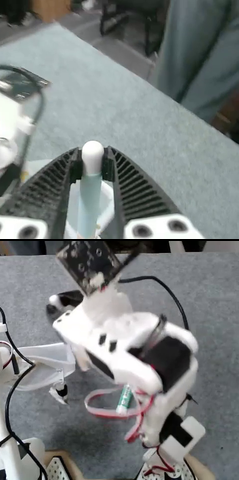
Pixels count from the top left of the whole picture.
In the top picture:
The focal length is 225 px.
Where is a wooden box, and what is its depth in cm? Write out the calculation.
Position in the image: (51, 8)
Edge pixels: (34, 11), (69, 11)
Apparent span = 69 − 34 = 35 px
True span ≈ 30.0 cm
Depth = focal length × true span / apparent span = 225 × 30.0 / 35 = 192.9 cm
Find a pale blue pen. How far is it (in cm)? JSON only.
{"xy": [88, 194], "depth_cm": 13.5}
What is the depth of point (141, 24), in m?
1.948
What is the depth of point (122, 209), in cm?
8.6
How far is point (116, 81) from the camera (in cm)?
56.6
